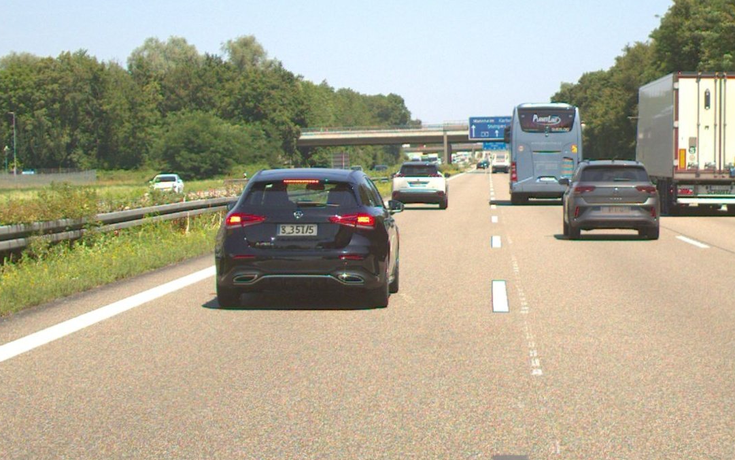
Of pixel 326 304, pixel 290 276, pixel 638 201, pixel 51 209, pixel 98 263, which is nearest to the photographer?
pixel 290 276

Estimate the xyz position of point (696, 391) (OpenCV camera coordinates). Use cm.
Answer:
(217, 106, 1530)

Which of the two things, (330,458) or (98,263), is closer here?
(330,458)

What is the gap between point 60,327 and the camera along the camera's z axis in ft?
68.0

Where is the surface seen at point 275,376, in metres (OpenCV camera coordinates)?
(-0.65, 1.02, 16.45)

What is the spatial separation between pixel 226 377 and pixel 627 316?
6985 mm

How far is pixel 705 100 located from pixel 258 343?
146ft

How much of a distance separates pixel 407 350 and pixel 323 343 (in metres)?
0.93

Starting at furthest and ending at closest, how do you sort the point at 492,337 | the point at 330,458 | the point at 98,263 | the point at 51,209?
the point at 51,209 > the point at 98,263 > the point at 492,337 > the point at 330,458

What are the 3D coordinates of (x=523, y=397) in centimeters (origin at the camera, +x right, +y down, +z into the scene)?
(101, 107, 1502)

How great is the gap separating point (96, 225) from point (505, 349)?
58.8 ft

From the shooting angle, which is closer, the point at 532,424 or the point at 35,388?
the point at 532,424

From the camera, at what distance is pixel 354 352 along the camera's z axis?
61.0 ft

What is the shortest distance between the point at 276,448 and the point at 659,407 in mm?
3196

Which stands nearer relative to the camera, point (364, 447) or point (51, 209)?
point (364, 447)

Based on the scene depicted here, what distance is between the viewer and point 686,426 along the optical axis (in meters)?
13.4

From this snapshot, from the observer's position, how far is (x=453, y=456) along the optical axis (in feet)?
39.5

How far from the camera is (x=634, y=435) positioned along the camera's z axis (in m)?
12.9

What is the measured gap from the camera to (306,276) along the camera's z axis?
21.8 m

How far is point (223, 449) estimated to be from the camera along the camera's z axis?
482 inches

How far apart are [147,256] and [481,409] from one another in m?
18.3

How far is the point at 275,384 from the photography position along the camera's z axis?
1582 cm

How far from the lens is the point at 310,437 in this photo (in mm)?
12766
